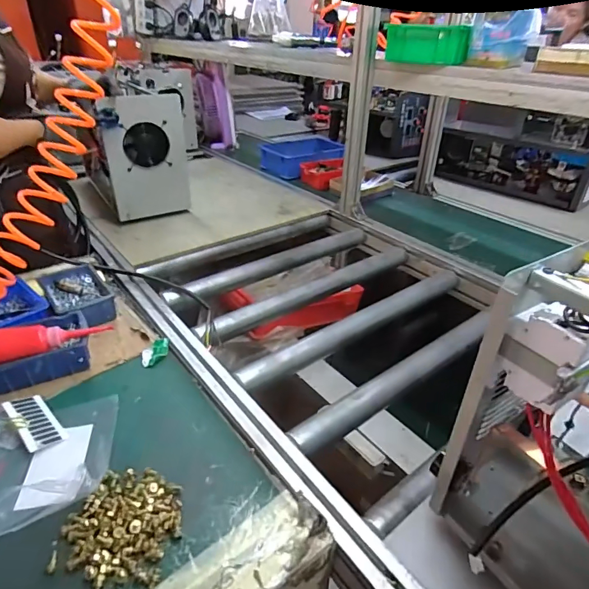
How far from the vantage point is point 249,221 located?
3.834 ft

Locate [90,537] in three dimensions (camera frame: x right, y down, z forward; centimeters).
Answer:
(-20.6, 24.5, 42.1)

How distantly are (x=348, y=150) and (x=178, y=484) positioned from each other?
96.0 cm

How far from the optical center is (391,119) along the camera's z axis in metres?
1.799

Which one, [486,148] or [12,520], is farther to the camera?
[486,148]

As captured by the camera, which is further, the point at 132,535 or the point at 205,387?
the point at 205,387

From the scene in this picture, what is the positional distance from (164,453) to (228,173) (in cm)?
118.4

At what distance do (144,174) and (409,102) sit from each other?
3.864ft

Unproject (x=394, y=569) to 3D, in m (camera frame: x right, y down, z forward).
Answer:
(0.101, 0.280, 0.425)

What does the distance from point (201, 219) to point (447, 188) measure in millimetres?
867

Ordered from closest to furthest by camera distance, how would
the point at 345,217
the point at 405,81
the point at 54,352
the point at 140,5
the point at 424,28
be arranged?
the point at 54,352 → the point at 424,28 → the point at 405,81 → the point at 345,217 → the point at 140,5

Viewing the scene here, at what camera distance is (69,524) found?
431mm

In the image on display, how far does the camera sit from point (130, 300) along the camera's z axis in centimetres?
79.3

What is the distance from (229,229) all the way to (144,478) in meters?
0.762

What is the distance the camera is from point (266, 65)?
55.65 inches

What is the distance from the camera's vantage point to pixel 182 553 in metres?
0.417

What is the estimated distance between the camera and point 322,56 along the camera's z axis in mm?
1366

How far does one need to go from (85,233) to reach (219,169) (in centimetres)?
65.2

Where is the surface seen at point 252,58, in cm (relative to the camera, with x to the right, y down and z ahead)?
(-14.5, -80.9, 143.1)

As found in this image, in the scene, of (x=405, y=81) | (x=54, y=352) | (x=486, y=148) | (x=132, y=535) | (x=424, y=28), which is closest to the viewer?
(x=132, y=535)

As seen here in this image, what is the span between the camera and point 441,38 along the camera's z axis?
34.66 inches

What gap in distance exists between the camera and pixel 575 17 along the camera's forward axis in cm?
211.7

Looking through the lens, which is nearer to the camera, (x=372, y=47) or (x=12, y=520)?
(x=12, y=520)
